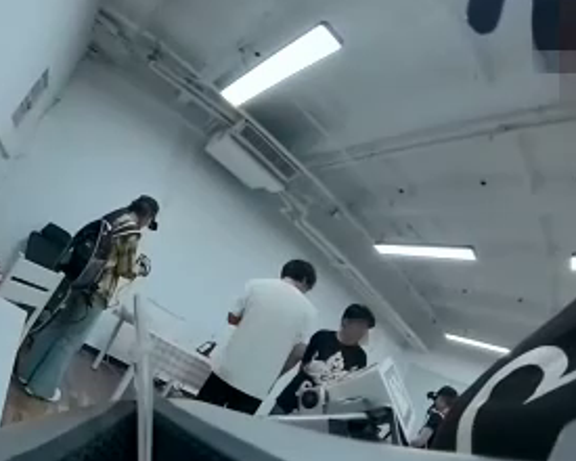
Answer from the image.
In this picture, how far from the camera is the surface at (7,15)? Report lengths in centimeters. 93.1 cm
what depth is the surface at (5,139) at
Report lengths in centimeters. 173.8 cm
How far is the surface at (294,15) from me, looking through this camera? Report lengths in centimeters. 223.8 cm
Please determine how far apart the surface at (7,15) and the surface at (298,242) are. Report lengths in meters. 3.908 m
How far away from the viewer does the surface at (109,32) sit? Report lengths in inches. 93.3 in
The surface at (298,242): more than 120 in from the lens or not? Yes
